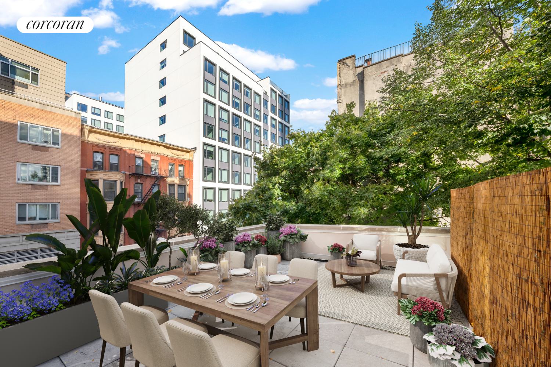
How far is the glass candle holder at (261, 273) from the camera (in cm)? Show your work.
Edge pixels: (260, 256), (261, 287)
Real size ≈ 32.6 cm
Size in the image = √((261 - 260)² + (287 - 256)²) = 31 px
Focal length ≈ 240 px
Depth = focal length × real size / size in the image = 240 × 32.6 / 31 = 252.4 cm
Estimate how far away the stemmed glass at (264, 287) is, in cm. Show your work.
Edge pixels: (264, 275), (265, 301)
Real size ≈ 26.1 cm
Size in the image = √((265 - 264)² + (301 - 275)²) = 26 px
Depth = focal length × real size / size in the image = 240 × 26.1 / 26 = 240.9 cm
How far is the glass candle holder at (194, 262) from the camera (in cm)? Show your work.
Edge pixels: (193, 247), (193, 274)
Real size ≈ 33.6 cm
Size in the image = 274 - 247 = 27 px
Depth = focal length × real size / size in the image = 240 × 33.6 / 27 = 298.7 cm
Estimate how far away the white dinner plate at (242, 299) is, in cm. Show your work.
Edge pixels: (228, 301), (256, 296)
Real size ≈ 25.5 cm
Size in the image = √((256 - 228)² + (301 - 296)²) = 28 px
Depth = focal length × real size / size in the image = 240 × 25.5 / 28 = 218.6 cm
